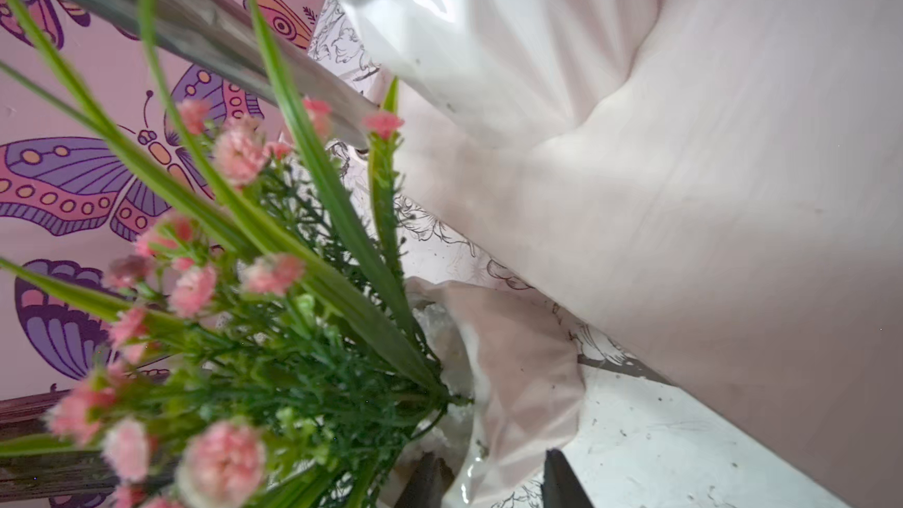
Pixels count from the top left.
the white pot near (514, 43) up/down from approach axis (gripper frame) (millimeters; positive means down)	-97
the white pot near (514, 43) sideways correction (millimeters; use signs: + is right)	+6
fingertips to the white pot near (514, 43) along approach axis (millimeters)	48
